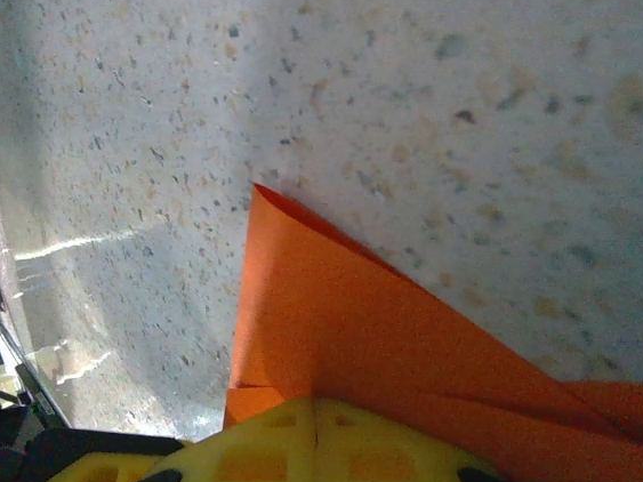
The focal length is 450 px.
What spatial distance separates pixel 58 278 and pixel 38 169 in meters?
0.063

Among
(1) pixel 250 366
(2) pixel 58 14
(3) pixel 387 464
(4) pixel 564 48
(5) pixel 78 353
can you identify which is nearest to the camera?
(4) pixel 564 48

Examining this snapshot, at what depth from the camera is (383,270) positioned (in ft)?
0.227

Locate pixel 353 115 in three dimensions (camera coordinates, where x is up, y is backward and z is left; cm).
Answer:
(1.8, -6.6, -0.5)

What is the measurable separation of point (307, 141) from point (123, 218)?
0.092 m

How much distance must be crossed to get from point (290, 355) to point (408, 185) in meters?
0.047

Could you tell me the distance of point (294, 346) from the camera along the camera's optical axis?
0.295ft

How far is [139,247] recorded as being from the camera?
0.460 ft

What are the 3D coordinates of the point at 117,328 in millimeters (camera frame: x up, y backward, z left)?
(-37, -186, 87)

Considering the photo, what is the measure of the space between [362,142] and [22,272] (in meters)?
0.340

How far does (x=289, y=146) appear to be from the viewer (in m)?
0.078

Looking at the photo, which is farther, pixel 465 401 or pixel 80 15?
pixel 80 15

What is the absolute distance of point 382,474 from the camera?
0.070 m

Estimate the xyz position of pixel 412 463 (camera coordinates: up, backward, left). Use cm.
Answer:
(-3.3, -6.6, -1.4)

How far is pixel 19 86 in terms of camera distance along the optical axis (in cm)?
18.4

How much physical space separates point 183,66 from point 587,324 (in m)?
0.087

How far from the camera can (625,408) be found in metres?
0.051

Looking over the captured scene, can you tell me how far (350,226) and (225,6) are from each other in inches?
1.77

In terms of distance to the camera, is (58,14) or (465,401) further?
(58,14)

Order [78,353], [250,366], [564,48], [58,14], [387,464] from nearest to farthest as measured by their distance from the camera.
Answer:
[564,48] → [387,464] → [250,366] → [58,14] → [78,353]

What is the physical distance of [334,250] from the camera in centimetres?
7.5

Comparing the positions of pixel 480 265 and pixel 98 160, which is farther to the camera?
pixel 98 160

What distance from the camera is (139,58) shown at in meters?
0.106
